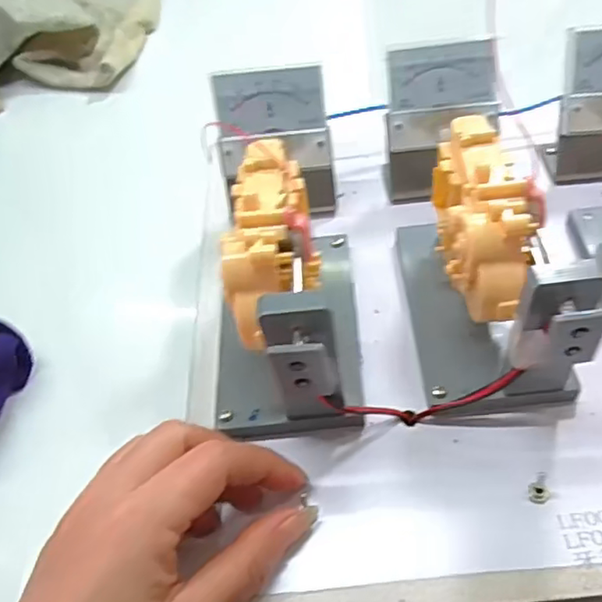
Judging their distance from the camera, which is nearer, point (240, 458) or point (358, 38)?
point (240, 458)

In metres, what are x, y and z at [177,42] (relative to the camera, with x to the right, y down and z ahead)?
(-0.131, -0.277, 0.685)

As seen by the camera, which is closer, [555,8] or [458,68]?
[458,68]

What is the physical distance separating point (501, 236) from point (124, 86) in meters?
0.52

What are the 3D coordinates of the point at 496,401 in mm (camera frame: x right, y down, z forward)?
(90, 47, 264)

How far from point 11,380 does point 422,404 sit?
10.20 inches

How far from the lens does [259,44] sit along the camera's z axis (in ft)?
2.26

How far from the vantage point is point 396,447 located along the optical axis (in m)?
0.26

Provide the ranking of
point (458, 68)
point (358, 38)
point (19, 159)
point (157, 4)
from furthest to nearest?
point (157, 4)
point (358, 38)
point (19, 159)
point (458, 68)

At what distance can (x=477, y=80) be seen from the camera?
0.34 meters

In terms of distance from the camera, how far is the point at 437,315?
300 mm

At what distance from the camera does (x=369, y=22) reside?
0.68 m

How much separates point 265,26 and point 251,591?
0.65 meters

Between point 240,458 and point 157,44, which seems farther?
point 157,44

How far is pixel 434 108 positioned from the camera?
34.5 centimetres

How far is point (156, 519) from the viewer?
0.662ft

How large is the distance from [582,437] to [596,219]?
136 millimetres

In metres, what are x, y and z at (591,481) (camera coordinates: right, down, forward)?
(0.124, 0.077, 0.239)

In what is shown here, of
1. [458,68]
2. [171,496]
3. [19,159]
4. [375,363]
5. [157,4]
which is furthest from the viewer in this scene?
[157,4]

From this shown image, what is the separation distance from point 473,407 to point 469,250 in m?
0.08

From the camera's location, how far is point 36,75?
63.0 cm

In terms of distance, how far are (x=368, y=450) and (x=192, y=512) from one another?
87 millimetres

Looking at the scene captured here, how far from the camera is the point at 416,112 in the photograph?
346mm
